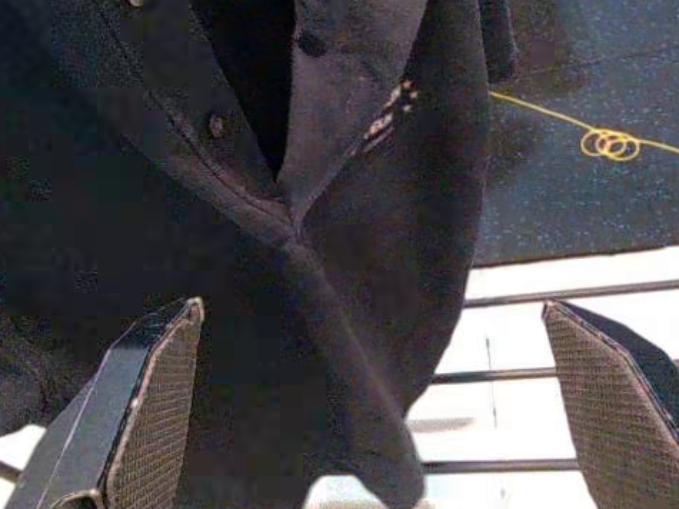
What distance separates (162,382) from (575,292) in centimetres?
83.3

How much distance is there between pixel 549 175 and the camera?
3.170 ft

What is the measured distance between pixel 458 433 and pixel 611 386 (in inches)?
28.50

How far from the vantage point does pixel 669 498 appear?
7.3 cm

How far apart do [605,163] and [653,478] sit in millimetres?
967

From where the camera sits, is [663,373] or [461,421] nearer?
[663,373]

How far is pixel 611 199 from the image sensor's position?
90.6cm

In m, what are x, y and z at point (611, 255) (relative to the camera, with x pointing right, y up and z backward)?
(0.397, -0.001, -0.856)

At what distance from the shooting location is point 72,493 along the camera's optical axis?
2.55 inches

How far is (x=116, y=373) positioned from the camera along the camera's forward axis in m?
0.08

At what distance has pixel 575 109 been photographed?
1.04 m

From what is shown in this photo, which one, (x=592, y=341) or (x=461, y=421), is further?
(x=461, y=421)

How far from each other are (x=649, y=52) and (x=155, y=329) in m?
1.20

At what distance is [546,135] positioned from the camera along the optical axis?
1.02 meters

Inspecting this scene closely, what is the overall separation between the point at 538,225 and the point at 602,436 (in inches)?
34.42

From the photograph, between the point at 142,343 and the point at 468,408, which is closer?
the point at 142,343

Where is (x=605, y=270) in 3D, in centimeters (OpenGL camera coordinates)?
(38.3, -2.3, -84.3)

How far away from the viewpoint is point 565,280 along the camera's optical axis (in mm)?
854

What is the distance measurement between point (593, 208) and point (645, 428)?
90.3cm

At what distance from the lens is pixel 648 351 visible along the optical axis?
0.287ft

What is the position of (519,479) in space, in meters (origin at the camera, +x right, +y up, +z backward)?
(0.221, -0.276, -0.722)
